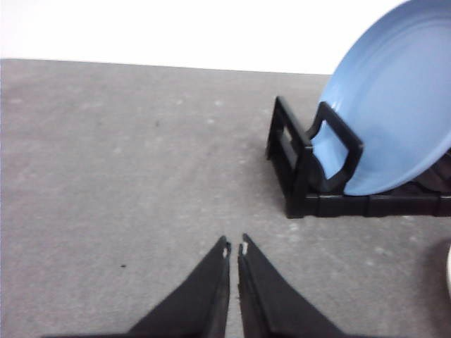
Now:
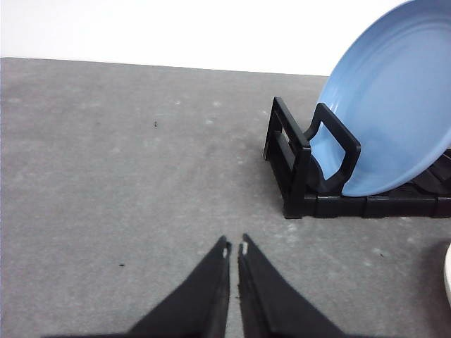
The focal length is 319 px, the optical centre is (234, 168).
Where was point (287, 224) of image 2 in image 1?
[289, 224]
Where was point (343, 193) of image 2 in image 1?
[345, 192]
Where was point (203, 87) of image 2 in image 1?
[204, 87]
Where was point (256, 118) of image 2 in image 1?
[258, 117]
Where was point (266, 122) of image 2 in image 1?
[268, 121]
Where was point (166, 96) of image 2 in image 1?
[167, 96]
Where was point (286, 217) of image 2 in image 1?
[288, 217]
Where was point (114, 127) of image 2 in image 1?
[115, 128]
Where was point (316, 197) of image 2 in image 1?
[318, 196]
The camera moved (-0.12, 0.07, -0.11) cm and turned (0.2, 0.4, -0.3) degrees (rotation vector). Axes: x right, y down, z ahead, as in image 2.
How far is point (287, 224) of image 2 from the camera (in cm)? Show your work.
In image 1: (289, 224)
Lens distortion: small
Corrected for the turn = (289, 224) rotated by (-0.2, -0.4, 0.3) degrees = (286, 225)
Parallax in x = 286 - 287 = -1 px, too small to triangulate
Estimated depth ~ 30.8 cm
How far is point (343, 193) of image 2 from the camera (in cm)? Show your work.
In image 1: (345, 192)
Lens distortion: small
Corrected for the turn = (345, 192) rotated by (-0.2, -0.4, 0.3) degrees = (342, 194)
Parallax in x = 342 - 343 = -1 px, too small to triangulate
Estimated depth ~ 31.2 cm
